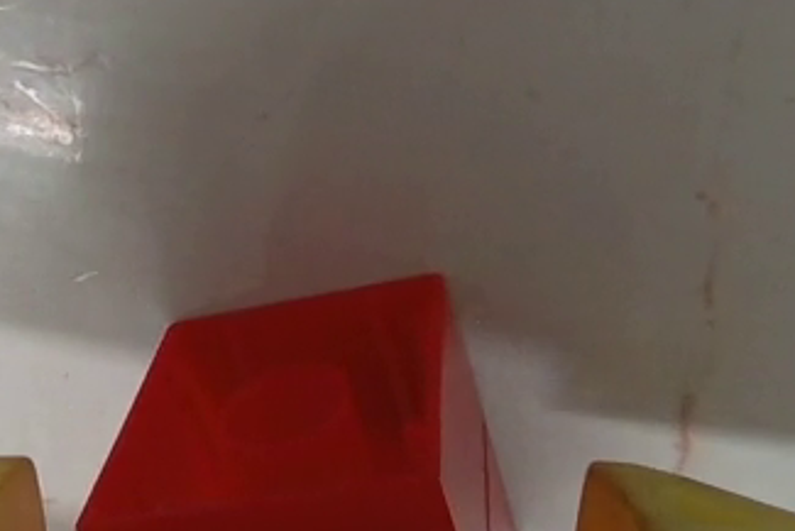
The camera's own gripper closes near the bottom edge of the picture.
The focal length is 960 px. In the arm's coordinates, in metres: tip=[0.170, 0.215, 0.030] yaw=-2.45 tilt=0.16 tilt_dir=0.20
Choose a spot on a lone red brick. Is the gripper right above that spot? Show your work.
Lone red brick: at (304, 505)
Going straight down, the gripper lands at: (312, 507)
Offset right in the image: about 0.000 m
Offset up in the image: about 0.010 m
Image right, in the arm's axes = (cos(yaw), sin(yaw)) = (cos(-2.45), sin(-2.45)) = (-0.770, -0.638)
Image up, in the arm's axes = (-sin(yaw), cos(yaw)) = (0.638, -0.770)
Move = offset right * image right + offset up * image up = 0.000 * (-0.770, -0.638) + 0.010 * (0.638, -0.770) = (0.006, -0.008) m
New position = tip + move = (0.170, 0.215) + (0.006, -0.008) = (0.176, 0.207) m
Distance to move = sqrt(0.006^2 + (-0.008)^2) = 0.010 m
Lined up (within 0.02 m)? 0.010 < 0.02, so yes
